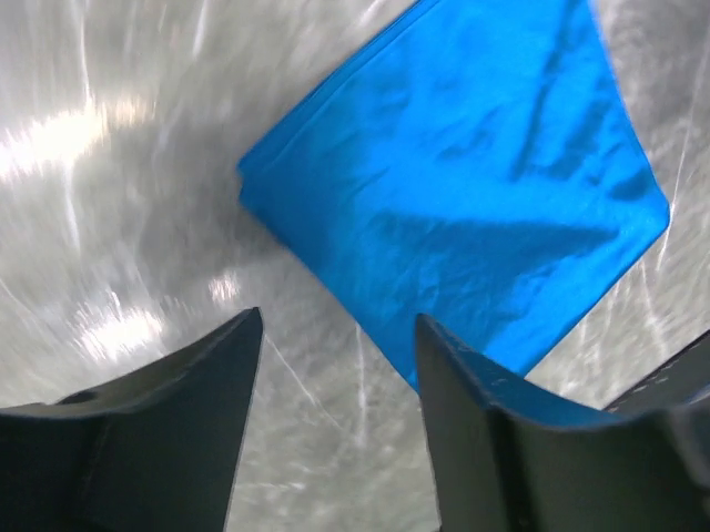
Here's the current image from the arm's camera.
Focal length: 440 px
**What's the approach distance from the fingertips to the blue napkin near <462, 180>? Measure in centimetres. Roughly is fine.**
About 13 centimetres.

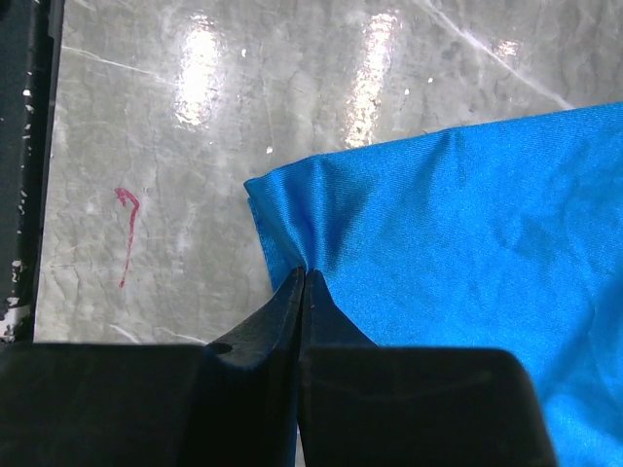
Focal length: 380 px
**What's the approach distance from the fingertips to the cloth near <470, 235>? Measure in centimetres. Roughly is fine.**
About 2 centimetres.

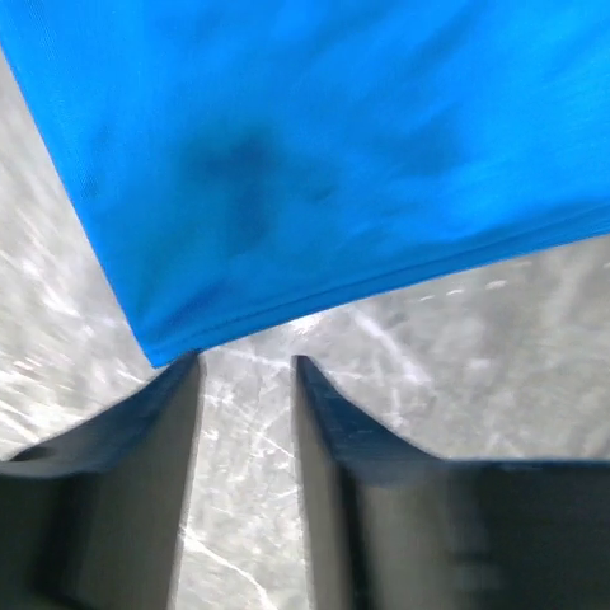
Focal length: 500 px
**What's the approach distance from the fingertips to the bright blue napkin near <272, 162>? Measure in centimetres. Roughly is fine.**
About 6 centimetres.

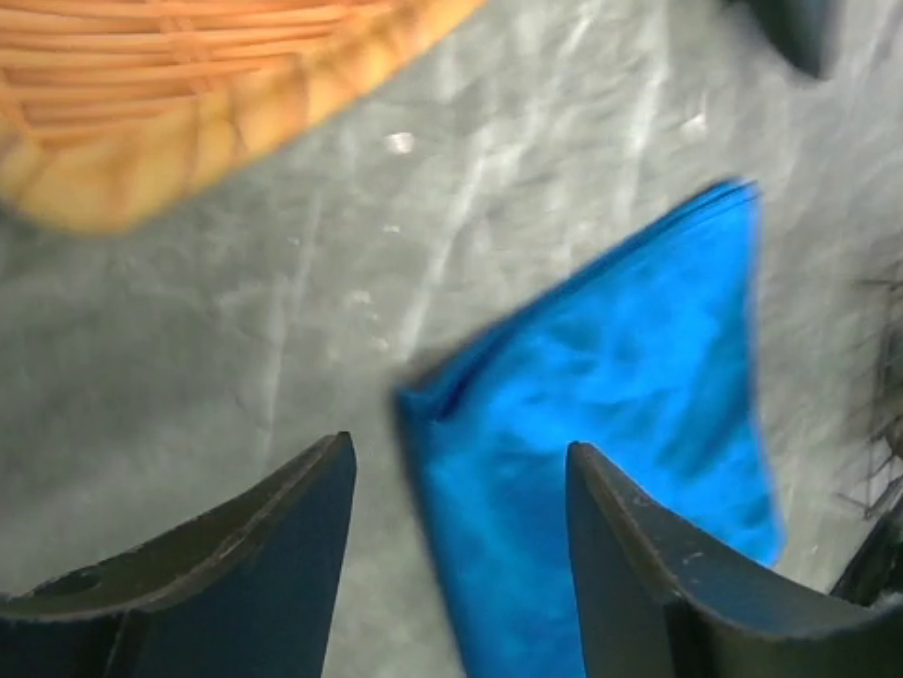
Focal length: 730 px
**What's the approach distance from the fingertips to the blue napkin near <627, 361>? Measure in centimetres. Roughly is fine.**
About 12 centimetres.

